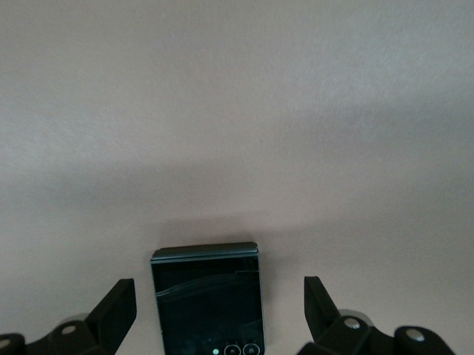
What lateral correction lines the TCP up with the matt brown table cover seen at (237, 111) in millimeters? right by 10mm
what in-plane offset gets the end effector aligned with the phone seen at (208, 299) in the wrist cam view
(Unit: millimeters) left by 8mm and down by 19mm
what's the forward distance to the matt brown table cover seen at (237, 111) from the fingertips along the gripper's pointing direction
(Unit: millimeters) 32mm
how far till the fingertips are even with the phone seen at (208, 299)
(Unit: millimeters) 15mm
